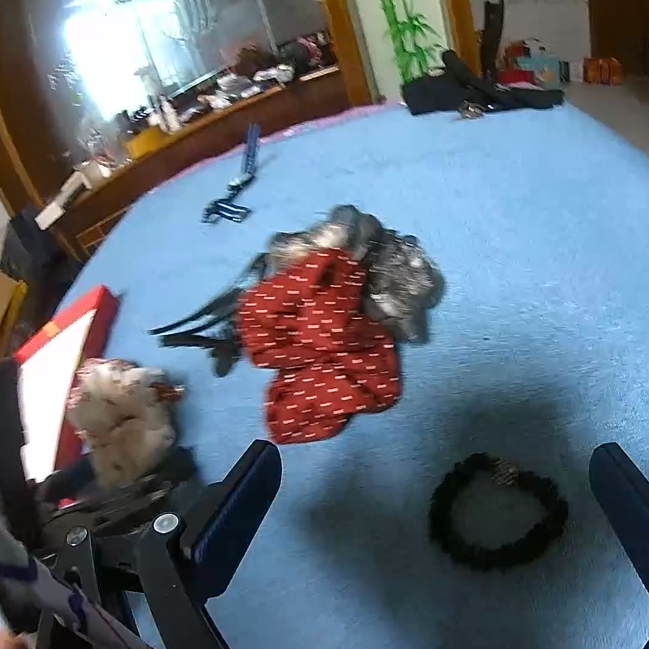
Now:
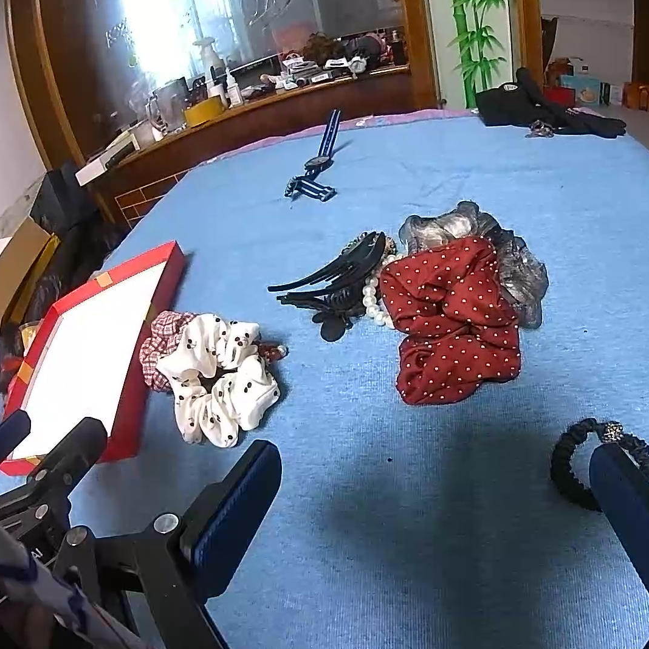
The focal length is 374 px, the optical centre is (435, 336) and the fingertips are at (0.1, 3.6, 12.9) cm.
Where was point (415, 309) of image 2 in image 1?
[268, 341]
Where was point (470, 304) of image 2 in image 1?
[318, 330]
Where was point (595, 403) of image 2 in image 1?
[492, 430]
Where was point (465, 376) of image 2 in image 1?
[327, 411]
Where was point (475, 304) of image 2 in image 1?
[323, 329]
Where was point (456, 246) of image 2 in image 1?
[305, 265]
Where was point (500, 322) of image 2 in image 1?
[357, 346]
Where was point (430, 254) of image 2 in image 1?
[284, 278]
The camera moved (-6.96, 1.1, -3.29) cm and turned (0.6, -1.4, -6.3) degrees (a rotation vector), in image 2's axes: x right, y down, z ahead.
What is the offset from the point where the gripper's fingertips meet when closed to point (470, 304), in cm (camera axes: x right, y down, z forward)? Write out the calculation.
Same point in image 1: (318, 330)
Lens distortion: small
Without the rotation = (318, 330) rotated by (-0.6, 1.4, 6.3) degrees = (329, 322)
Parallax in x = 329 − 470 = -141 px
Pixels from centre = 329 − 435 = -106 px
Depth = (focal length × move right − pixels from centre × move ahead) ÷ parallax = (374 × (-6.96) − (-106) × (-3.29)) ÷ (-141) = (-2603.04 − 348.74) ÷ (-141) = -2951.78 ÷ (-141) = 20.9 cm
Right of the camera = (x − centre x) × depth ÷ focal length = (470 − 435) × 20.9 ÷ 374 = 2.0 cm
Down from the camera = (y − centre y) × depth ÷ focal length = (304 − 336) × 20.9 ÷ 374 = -1.8 cm
From the fingertips = (right, down, depth) − fingertips = (2.0, -1.8, 20.9) − (0.1, 3.6, 12.9) = (1.9, -5.4, 8.0) cm
If I closed now, would that point be between the fingertips? no
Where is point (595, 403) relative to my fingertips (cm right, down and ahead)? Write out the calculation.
Same point in image 1: (492, 430)
Lens distortion: too large to triangulate
Depth by eye ≈ 20.8 cm
Right of the camera ≈ 9.7 cm
Down from the camera ≈ 4.0 cm
From the fingertips = (right, down, depth) − fingertips = (9.7, 4.0, 20.8) − (0.1, 3.6, 12.9) = (9.6, 0.4, 7.9) cm
If I closed now, would that point be between the fingertips? no
